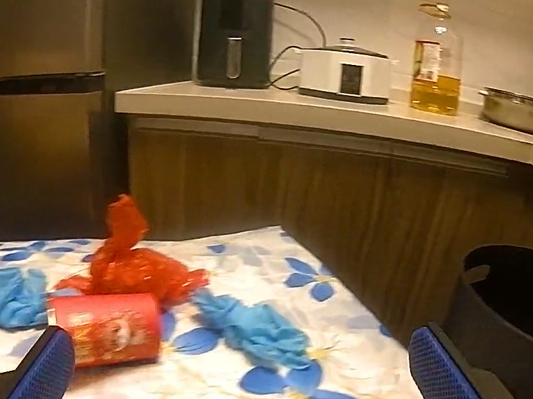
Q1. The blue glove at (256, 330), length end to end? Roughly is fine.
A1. around 12 cm

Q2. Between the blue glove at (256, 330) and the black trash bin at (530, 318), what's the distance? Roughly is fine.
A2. Just about 36 cm.

